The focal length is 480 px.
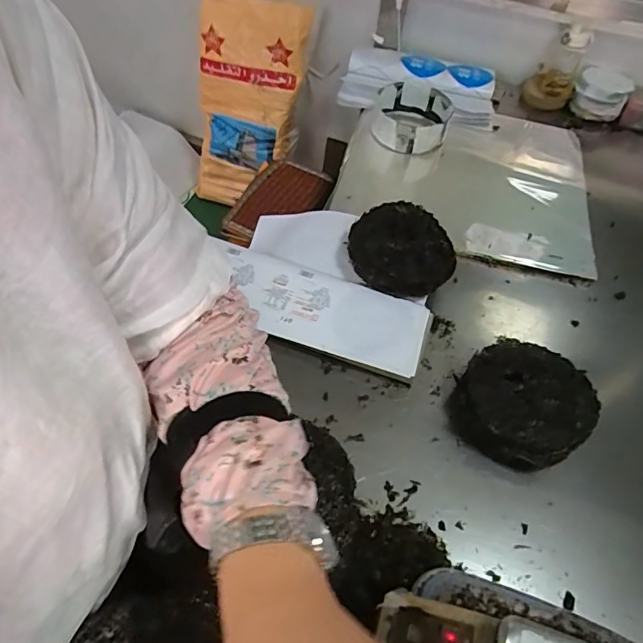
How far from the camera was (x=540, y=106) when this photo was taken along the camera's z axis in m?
1.45

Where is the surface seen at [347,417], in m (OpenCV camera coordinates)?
(0.046, 0.169, 0.850)

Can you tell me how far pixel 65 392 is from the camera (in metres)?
0.23

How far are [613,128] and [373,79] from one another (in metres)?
0.75

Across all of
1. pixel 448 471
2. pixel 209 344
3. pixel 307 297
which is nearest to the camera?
pixel 209 344

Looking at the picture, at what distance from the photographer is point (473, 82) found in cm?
141.5

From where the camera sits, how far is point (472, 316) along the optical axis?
99.7 cm

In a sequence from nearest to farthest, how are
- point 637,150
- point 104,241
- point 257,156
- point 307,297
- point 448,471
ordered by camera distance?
point 104,241 → point 448,471 → point 307,297 → point 637,150 → point 257,156

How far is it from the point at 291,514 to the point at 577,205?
1.27 meters

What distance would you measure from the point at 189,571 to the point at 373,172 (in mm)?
1178

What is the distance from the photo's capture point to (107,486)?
27.6 cm

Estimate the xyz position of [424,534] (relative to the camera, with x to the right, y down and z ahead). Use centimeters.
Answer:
(15.8, 32.5, 74.0)

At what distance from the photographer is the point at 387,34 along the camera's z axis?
4.822ft

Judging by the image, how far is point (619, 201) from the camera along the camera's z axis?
5.847ft

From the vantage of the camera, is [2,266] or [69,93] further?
[69,93]

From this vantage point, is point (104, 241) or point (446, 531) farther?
point (446, 531)

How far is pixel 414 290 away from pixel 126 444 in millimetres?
718

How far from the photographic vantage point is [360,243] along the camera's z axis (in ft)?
3.14

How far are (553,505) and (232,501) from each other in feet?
2.41

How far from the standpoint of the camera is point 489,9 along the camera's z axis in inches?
51.63

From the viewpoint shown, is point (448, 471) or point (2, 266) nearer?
point (2, 266)

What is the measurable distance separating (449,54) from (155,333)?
1.58 meters

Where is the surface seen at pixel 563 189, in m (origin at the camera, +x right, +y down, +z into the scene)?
(0.627, -0.343, 1.256)
